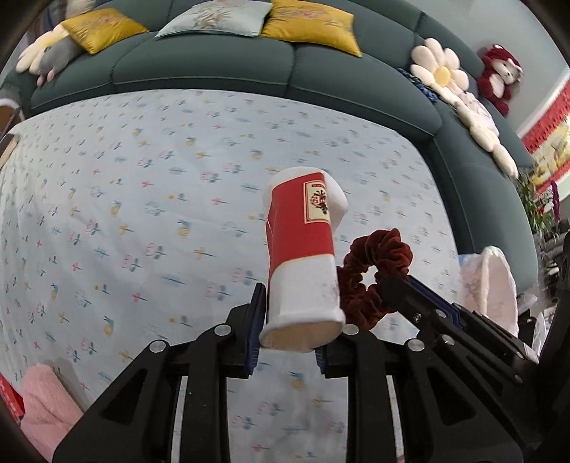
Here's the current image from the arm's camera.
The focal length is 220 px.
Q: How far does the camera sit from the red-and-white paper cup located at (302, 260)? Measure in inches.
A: The depth of the red-and-white paper cup located at (302, 260) is 3.1 in.
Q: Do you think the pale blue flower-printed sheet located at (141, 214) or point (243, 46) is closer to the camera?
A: Depth-wise, of the pale blue flower-printed sheet located at (141, 214) and point (243, 46), the nearer is the pale blue flower-printed sheet located at (141, 214).
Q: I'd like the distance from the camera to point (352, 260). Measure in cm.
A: In this image, the depth of point (352, 260) is roughly 16.7 cm.
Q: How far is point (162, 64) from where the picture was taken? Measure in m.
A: Measured from the camera, point (162, 64) is 0.502 m away.
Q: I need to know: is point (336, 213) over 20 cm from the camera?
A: No.
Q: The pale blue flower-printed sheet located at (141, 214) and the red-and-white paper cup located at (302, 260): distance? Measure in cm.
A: The segment joining the pale blue flower-printed sheet located at (141, 214) and the red-and-white paper cup located at (302, 260) has a length of 21.4 cm.
